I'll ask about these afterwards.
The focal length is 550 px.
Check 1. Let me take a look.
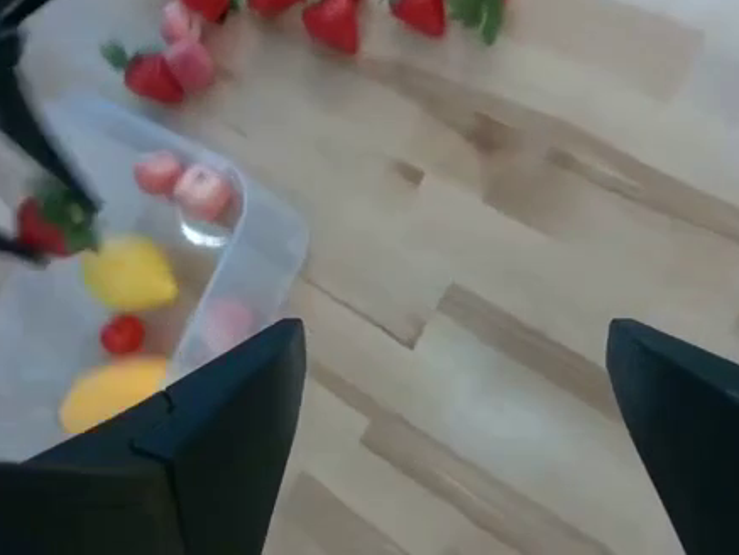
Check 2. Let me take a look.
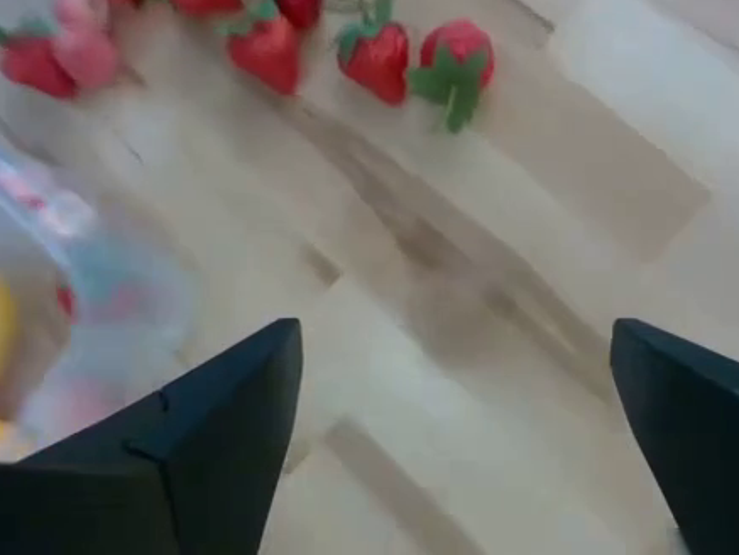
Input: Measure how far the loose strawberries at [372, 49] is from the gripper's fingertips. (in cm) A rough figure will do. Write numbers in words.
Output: Sixteen centimetres.
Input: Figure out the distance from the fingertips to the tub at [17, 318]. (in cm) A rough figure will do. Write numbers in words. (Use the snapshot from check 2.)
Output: Twenty-eight centimetres.
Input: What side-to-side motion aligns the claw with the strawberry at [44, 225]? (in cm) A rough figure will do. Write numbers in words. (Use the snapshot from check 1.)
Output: Eighteen centimetres to the left.
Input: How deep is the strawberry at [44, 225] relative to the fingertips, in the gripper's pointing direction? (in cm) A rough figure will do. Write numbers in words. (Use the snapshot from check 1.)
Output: Thirteen centimetres.
